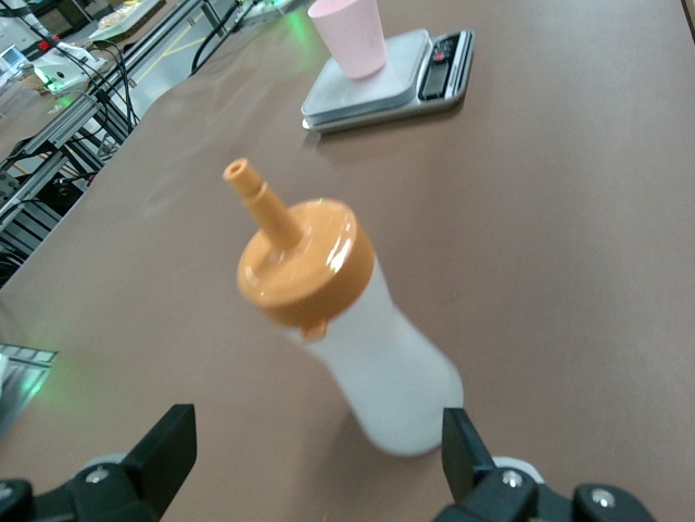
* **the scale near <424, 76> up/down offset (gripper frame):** Up: 23.5 centimetres.
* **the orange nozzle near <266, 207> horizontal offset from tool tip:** Left: 1.9 centimetres.
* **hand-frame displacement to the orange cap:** Left: 0.5 centimetres, up: 5.9 centimetres, back: 0.6 centimetres.
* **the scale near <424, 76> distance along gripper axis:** 34.6 centimetres.
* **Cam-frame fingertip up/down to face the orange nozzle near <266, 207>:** Up.
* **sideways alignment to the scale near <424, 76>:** Right: 9.9 centimetres.
